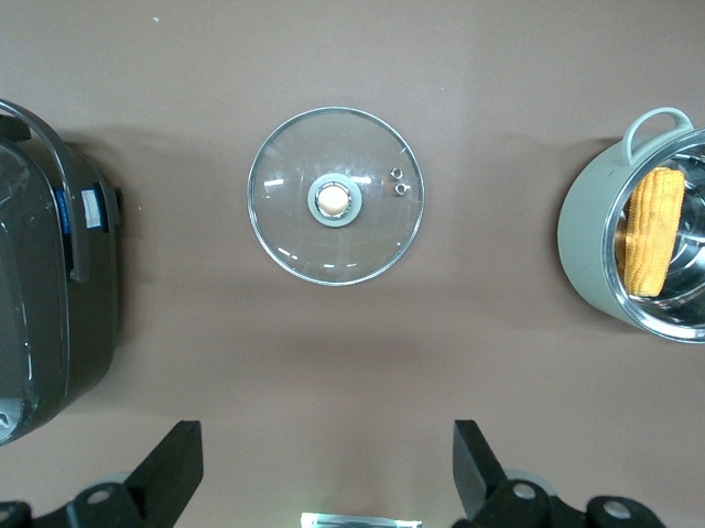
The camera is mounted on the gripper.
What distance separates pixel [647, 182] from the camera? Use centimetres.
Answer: 49.6 centimetres
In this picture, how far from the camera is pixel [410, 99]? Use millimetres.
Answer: 559 millimetres
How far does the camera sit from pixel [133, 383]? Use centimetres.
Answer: 63.8 centimetres
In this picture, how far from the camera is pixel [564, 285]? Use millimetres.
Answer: 601 millimetres
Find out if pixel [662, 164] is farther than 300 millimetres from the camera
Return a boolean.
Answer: True
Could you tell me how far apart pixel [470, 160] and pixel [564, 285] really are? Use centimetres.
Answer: 22.2 centimetres
